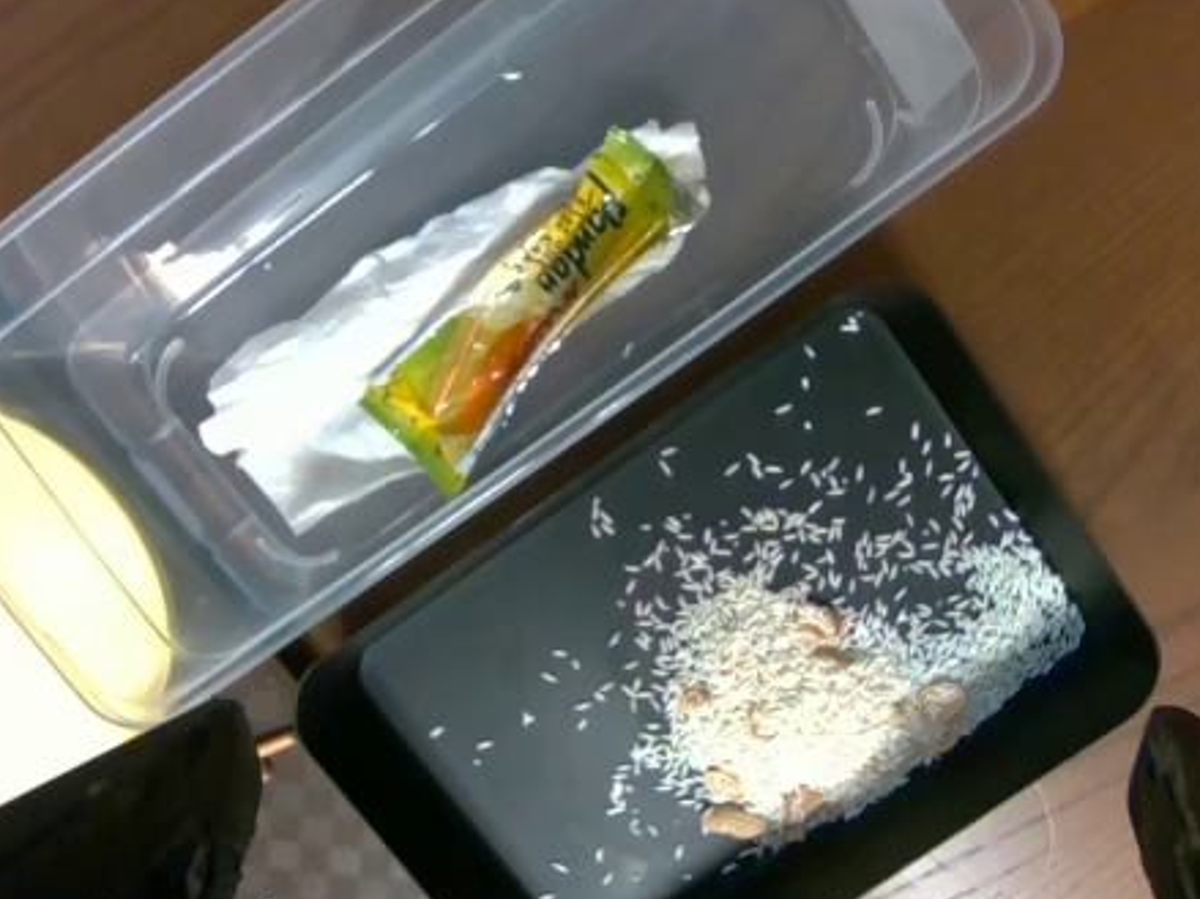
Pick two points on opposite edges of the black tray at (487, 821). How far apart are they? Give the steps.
Physical span ≈ 29.4 cm
Edge pixels: (422, 883), (1037, 470)
Apparent span = √((1037 - 422)² + (883 - 470)²) = 741 px
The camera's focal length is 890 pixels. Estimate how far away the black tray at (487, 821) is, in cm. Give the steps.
Depth = focal length · physical span / apparent span = 890 · 29.4 / 741 = 35.3 cm
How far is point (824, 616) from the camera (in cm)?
35.2
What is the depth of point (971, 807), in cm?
35.9
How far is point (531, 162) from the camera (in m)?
0.324
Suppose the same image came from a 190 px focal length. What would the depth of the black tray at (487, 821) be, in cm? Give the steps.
Depth = focal length · physical span / apparent span = 190 · 29.4 / 741 = 7.5 cm
